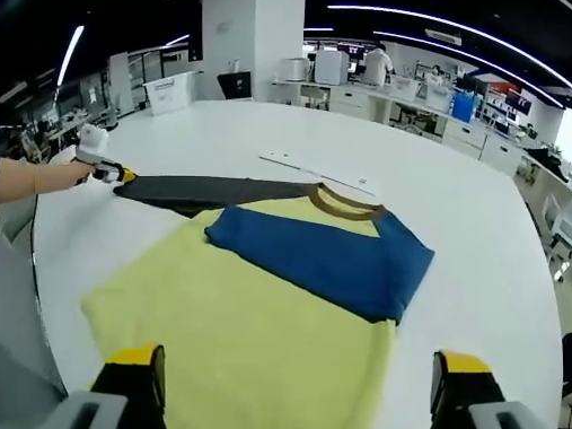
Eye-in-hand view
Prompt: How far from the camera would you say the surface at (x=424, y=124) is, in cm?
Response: 373.5

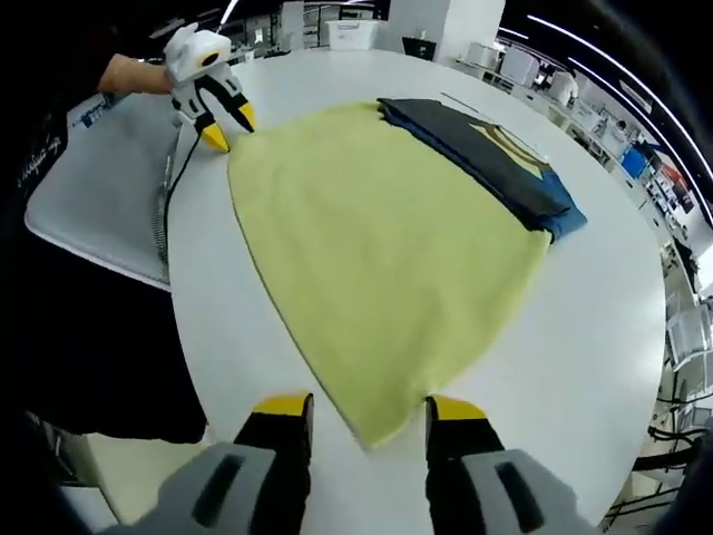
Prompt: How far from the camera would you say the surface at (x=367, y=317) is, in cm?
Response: 13.9

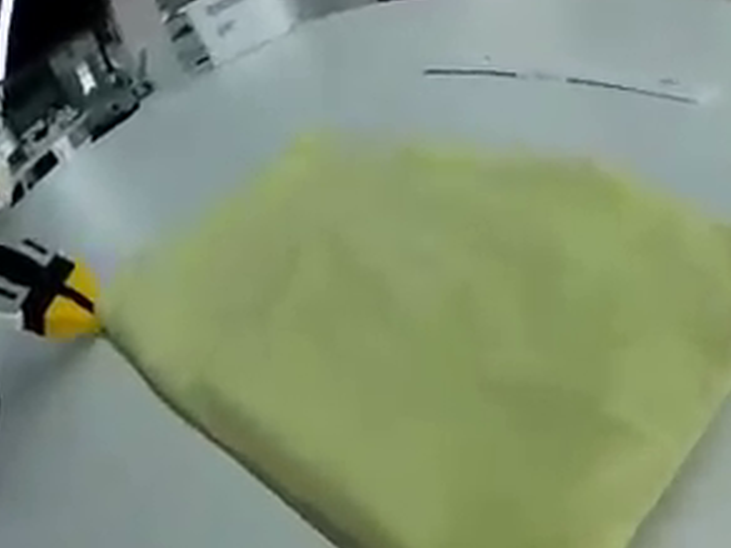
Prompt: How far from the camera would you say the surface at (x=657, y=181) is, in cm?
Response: 25.6

